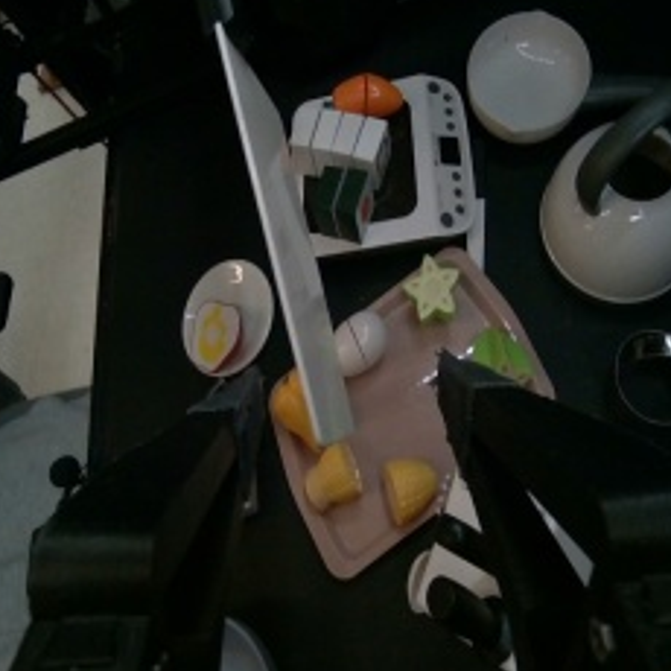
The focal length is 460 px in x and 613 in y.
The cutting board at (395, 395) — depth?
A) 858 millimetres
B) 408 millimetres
B
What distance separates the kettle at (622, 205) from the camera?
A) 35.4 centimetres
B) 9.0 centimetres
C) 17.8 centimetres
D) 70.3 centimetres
A
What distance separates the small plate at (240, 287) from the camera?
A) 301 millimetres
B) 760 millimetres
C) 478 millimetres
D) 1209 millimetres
C
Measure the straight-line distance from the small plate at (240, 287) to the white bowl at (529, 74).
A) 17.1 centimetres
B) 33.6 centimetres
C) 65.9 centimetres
B
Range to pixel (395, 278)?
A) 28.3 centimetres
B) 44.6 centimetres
B
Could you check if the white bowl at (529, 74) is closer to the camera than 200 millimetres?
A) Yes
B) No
B
